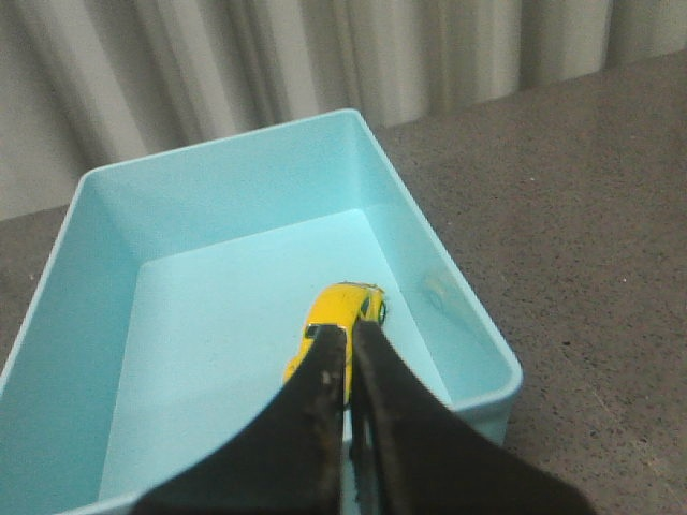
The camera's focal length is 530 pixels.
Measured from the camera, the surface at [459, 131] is 637 mm away.
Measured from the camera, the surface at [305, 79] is 625 mm away.
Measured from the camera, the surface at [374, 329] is 106 mm away.
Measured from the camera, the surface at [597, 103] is 642 mm away.
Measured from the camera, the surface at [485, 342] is 248 mm away.
